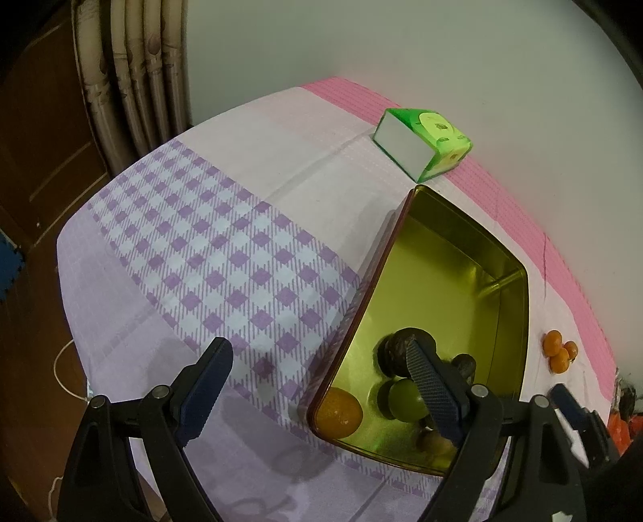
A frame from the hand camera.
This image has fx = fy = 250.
(1) How far is the surface at <187, 178> from where the picture was taken?
Solution: 217mm.
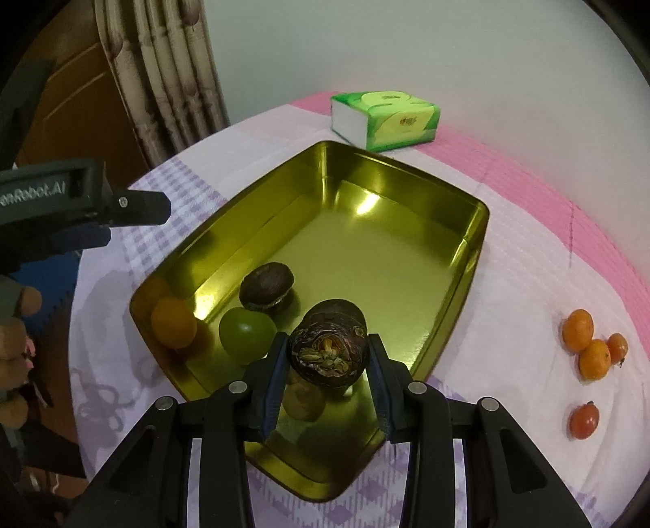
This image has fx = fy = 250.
(2) How far is the surface at <353, 459> from where the picture was taken?
Solution: 120mm.
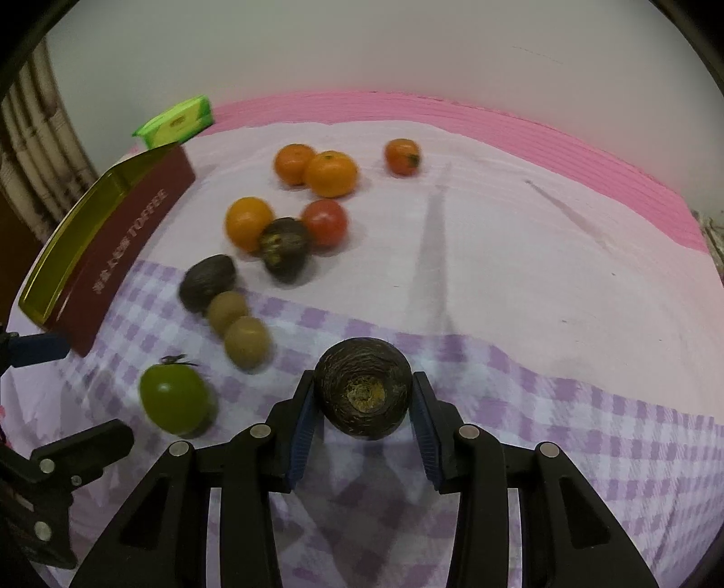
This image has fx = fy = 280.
(3) How far is the surface at <439, 73> from where the picture was taken?
Solution: 293mm.
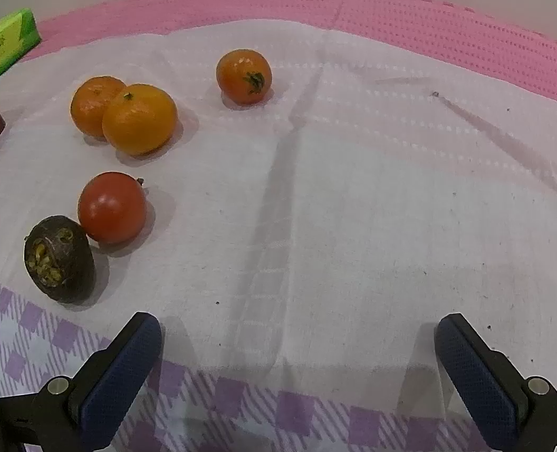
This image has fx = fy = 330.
(4) How far is the surface at <198, 48> from where the picture was taken?
Solution: 218mm.
